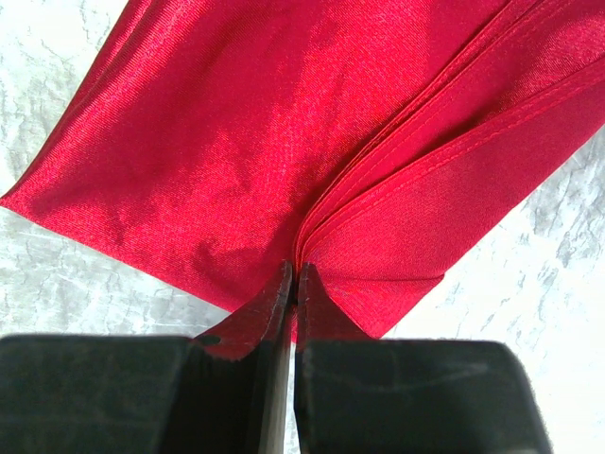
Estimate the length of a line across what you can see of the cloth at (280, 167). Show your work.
Actual size ≈ 22.1 cm
Opposite edges: (29, 167), (556, 167)
Size in the image = 556 − 29 = 527 px
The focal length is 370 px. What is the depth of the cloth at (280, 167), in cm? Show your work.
Distance from the camera = focal length × actual size ÷ size in the image = 370 × 22.1 ÷ 527 = 15.5 cm
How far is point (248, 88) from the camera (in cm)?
13.8
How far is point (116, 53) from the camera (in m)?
0.122
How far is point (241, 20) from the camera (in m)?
0.126
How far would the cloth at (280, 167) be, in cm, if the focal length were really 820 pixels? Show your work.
Distance from the camera = focal length × actual size ÷ size in the image = 820 × 22.1 ÷ 527 = 34.4 cm
